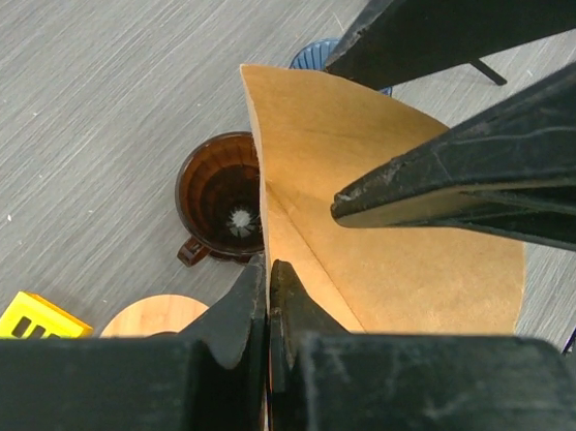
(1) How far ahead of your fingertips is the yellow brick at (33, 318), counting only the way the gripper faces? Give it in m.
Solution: 0.088
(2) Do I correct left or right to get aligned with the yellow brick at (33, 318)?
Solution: left
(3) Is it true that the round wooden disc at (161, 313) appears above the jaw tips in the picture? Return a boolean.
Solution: False
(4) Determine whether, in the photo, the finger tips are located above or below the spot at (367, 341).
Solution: Above
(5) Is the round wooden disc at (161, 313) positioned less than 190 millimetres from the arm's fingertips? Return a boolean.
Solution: False
